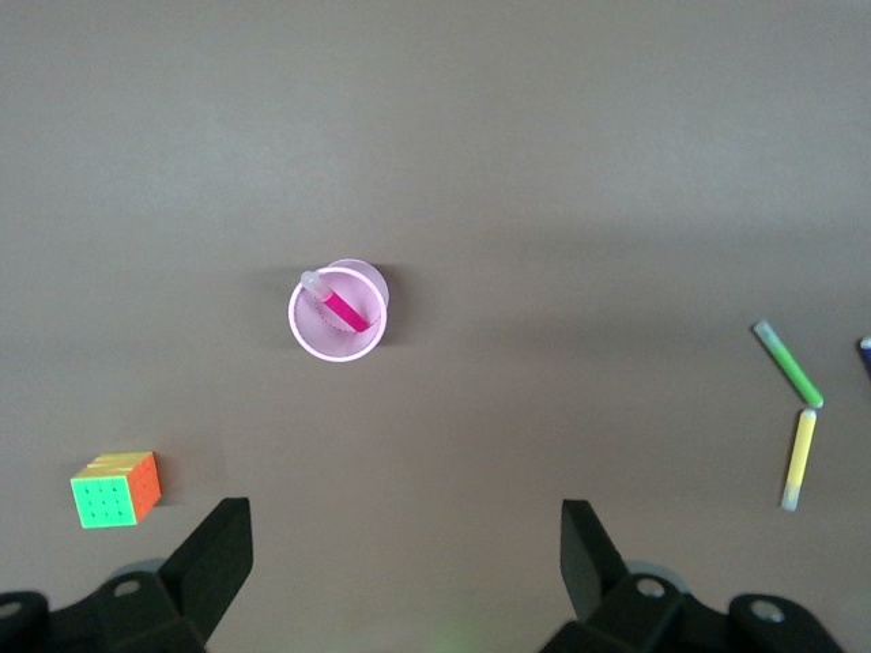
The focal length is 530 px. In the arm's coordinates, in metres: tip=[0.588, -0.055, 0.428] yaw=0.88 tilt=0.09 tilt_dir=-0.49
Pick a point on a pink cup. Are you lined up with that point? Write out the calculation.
Pink cup: pixel (316, 342)
Where the gripper would land: (423, 321)
Offset right in the image ~ -0.104 m
Offset up in the image ~ -0.007 m
Image right, in the arm's axes = (cos(yaw), sin(yaw)) = (cos(0.88), sin(0.88)) = (0.637, 0.771)
Image up, in the arm's axes = (-sin(yaw), cos(yaw)) = (-0.771, 0.637)
Move = offset right * image right + offset up * image up = -0.104 * (0.637, 0.771) + (-0.007) * (-0.771, 0.637) = (-0.061, -0.085) m
Goal = tip + move = (0.588, -0.055) + (-0.061, -0.085) = (0.527, -0.140) m
Distance to move = sqrt((-0.061)**2 + (-0.085)**2) = 0.105 m
Lined up (within 0.02 m)? 0.105 >= 0.02, so no
